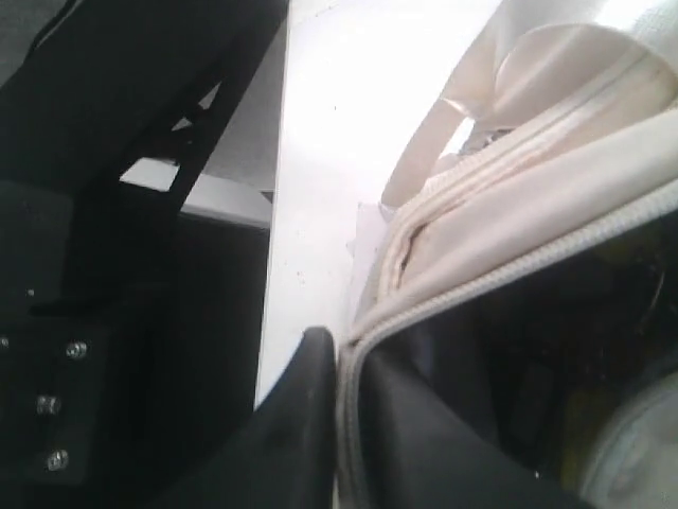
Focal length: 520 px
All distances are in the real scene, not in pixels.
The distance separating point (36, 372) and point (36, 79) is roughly 0.160 m.
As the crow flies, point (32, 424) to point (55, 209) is 0.117 m.
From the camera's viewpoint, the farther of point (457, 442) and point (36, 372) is point (36, 372).
